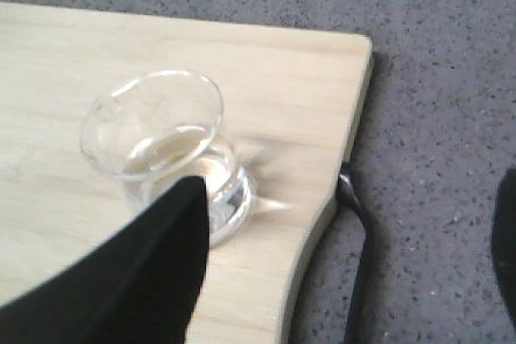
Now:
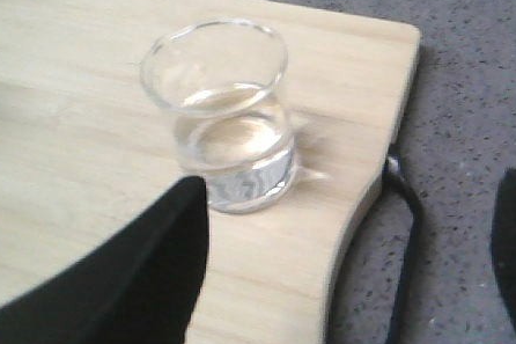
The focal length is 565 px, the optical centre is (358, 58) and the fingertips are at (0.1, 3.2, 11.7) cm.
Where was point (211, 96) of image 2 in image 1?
[157, 142]
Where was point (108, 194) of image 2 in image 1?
[70, 243]
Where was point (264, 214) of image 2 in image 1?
[220, 251]
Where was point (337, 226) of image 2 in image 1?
[290, 255]
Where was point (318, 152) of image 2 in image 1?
[272, 179]
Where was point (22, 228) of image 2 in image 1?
out of view
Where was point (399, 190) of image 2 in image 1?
[353, 207]
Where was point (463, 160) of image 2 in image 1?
[416, 168]
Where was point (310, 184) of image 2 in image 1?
[264, 215]
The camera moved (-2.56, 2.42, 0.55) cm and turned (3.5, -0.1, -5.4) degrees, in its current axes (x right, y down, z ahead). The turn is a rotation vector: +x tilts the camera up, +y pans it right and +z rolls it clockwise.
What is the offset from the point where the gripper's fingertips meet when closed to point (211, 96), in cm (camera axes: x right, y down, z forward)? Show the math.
In image 1: (157, 142)
Lens distortion: small
Corrected for the turn = (157, 142) rotated by (-3.5, 0.1, 5.4) degrees = (147, 158)
Shift in x = 147 − 211 = -64 px
Pixels from centre = 147 − 358 = -211 px
Depth = (focal length × move right − pixels from centre × move ahead) ÷ shift = (565 × (-2.56) − (-211) × 0.55) ÷ (-64) = (-1446.4 − (-116.05)) ÷ (-64) = -1330.35 ÷ (-64) = 20.8 cm
Right of the camera = (x − centre x) × depth ÷ focal length = (211 − 358) × 20.8 ÷ 565 = -5.4 cm
Down from the camera = (y − centre y) × depth ÷ focal length = (96 − 58) × 20.8 ÷ 565 = 1.4 cm
From the fingertips = (right, down, depth) − fingertips = (-5.4, 1.4, 20.8) − (0.1, 3.2, 11.7) = (-5.5, -1.8, 9.1) cm
Between the fingers? no
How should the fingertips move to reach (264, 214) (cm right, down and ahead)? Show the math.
In image 1: (220, 251)
Lens distortion: small
Corrected for the turn = (220, 251) rotated by (-3.5, 0.1, 5.4) degrees = (198, 276)
Shift in x = 198 − 264 = -66 px
Pixels from centre = 198 − 358 = -160 px
Depth = (focal length × move right − pixels from centre × move ahead) ÷ shift = (565 × (-2.56) − (-160) × 0.55) ÷ (-66) = (-1446.4 − (-88)) ÷ (-66) = -1358.4 ÷ (-66) = 20.6 cm
Right of the camera = (x − centre x) × depth ÷ focal length = (264 − 358) × 20.6 ÷ 565 = -3.4 cm
Down from the camera = (y − centre y) × depth ÷ focal length = (214 − 58) × 20.6 ÷ 565 = 5.7 cm
From the fingertips = (right, down, depth) − fingertips = (-3.4, 5.7, 20.6) − (0.1, 3.2, 11.7) = (-3.5, 2.5, 8.9) cm
Between the fingers? no
